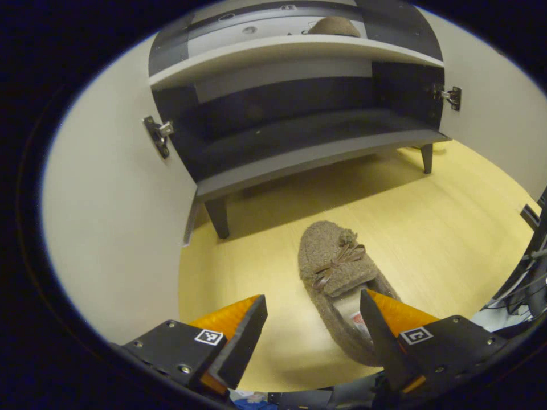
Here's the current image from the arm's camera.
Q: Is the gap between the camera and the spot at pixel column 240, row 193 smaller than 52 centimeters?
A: yes
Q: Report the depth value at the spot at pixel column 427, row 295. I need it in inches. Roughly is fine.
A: approx. 6 inches
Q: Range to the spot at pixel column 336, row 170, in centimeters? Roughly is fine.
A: approx. 40 centimeters
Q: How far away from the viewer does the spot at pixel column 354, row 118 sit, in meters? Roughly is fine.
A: approx. 0.33 meters
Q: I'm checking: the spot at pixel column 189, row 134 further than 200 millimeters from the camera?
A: yes
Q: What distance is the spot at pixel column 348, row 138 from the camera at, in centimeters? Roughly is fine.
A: approx. 26 centimeters
